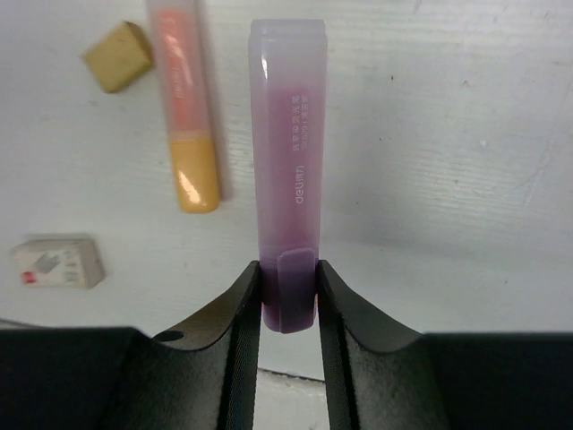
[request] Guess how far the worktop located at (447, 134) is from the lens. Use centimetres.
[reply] 17.6 centimetres
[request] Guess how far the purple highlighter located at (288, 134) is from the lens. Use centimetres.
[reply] 10.8 centimetres
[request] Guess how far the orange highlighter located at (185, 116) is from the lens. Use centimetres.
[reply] 18.0 centimetres
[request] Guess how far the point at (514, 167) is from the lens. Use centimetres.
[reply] 17.6 centimetres
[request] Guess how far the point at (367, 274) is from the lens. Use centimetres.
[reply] 21.0 centimetres
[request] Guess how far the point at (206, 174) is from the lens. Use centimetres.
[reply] 19.1 centimetres
